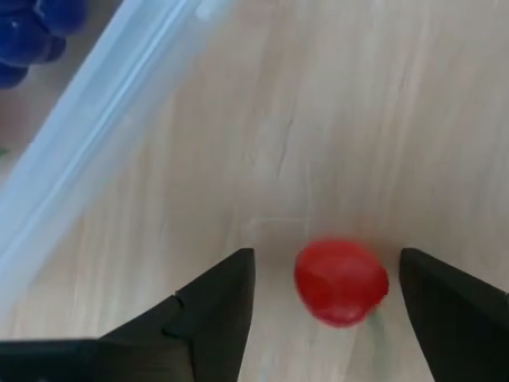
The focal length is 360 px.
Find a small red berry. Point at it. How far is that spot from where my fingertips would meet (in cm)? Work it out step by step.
Where the fingertips would meet: at (331, 267), depth ≈ 11.0 cm
Small red berry: at (339, 280), depth ≈ 10.2 cm
Ahead = object depth − fingertip depth = 10.2 − 11.0 = -0.8 cm
Right of the fingertips ≈ 0.2 cm
Down from the fingertips ≈ 0.2 cm
Straight-line distance = √(ahead² + right² + down²) = √((-0.8)² + 0.2² + 0.2²) = 0.8 cm
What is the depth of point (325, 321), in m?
0.106
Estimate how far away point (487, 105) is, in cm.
10.3
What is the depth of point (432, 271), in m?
0.086
